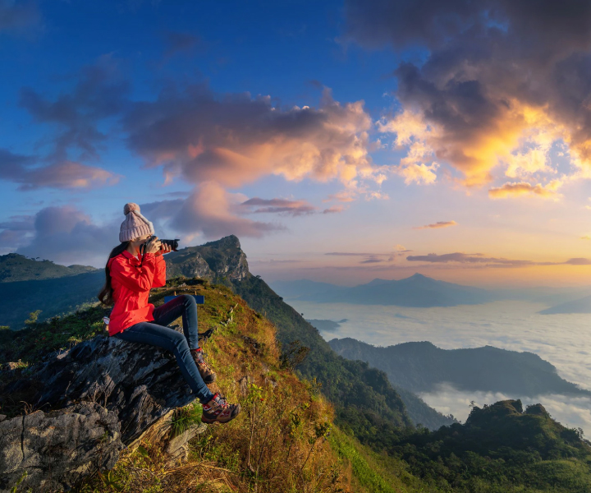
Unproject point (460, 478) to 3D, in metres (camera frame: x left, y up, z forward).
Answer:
(-18.82, -26.51, 33.06)

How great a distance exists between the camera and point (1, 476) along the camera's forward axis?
7.48 ft

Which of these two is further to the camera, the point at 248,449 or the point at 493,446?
the point at 493,446

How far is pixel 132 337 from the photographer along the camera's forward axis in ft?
11.2

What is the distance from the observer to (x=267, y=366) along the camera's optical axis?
986 cm

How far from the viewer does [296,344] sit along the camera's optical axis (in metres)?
17.1

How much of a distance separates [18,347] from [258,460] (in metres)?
18.9

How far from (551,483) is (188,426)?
5293cm

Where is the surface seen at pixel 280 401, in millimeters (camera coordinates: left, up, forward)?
(301, -3066, 5730)

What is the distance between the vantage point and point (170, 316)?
12.9 ft

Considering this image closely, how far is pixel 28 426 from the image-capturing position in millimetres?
2504

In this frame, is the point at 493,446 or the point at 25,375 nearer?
the point at 25,375

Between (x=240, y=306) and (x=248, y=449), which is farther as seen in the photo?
(x=240, y=306)

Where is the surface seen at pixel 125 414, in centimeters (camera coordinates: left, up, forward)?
(179, -177, 305)

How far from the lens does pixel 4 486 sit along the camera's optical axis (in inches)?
90.7

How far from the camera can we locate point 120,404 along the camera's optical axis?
310 centimetres

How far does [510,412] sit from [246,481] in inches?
3416

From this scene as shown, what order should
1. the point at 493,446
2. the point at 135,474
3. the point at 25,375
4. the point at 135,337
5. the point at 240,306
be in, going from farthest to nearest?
the point at 493,446, the point at 240,306, the point at 25,375, the point at 135,337, the point at 135,474

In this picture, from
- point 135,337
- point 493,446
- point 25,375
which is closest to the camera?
point 135,337

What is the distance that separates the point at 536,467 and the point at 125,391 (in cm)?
5949

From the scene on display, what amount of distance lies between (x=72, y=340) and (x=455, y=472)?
45.3m

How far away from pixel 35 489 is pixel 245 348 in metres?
7.44

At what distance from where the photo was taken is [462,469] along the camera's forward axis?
37.8 metres
